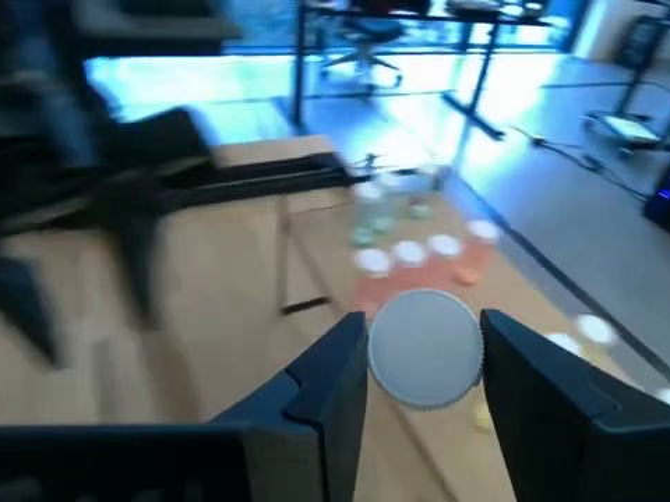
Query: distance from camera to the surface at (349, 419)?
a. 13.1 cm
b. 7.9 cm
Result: b
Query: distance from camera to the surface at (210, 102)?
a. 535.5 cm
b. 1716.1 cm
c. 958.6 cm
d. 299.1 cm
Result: d
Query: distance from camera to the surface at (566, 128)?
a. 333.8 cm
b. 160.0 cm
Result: a
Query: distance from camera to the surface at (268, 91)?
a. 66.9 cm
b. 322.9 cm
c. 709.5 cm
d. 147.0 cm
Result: b
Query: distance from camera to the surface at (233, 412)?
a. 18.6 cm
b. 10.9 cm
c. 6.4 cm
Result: c
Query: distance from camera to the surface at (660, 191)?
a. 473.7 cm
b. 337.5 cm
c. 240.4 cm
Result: c
